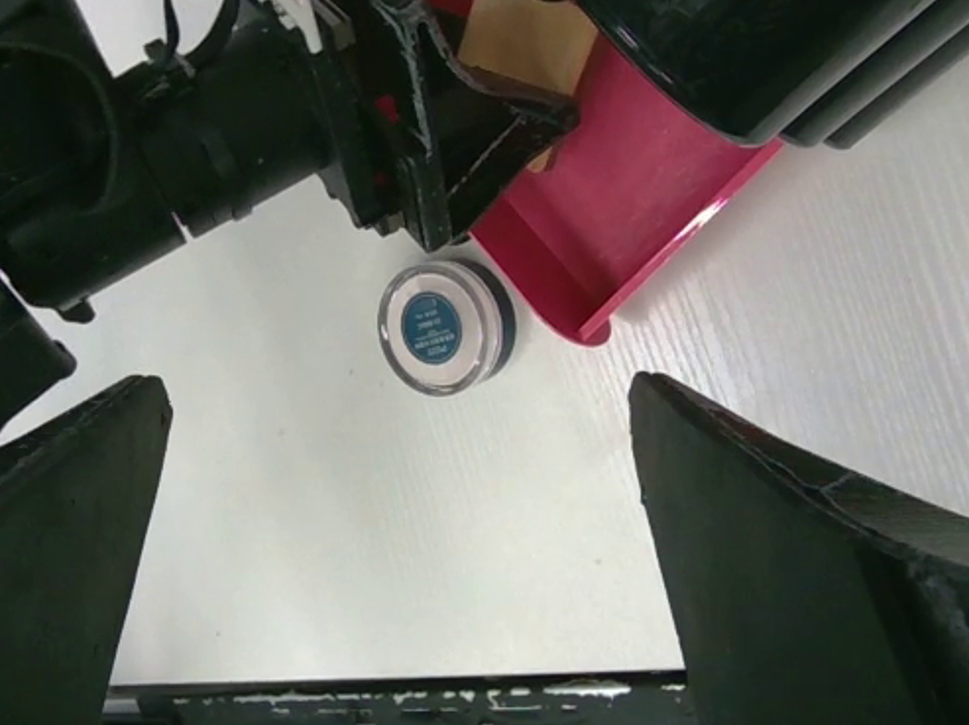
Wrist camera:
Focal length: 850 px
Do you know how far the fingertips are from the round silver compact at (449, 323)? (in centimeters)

24.4

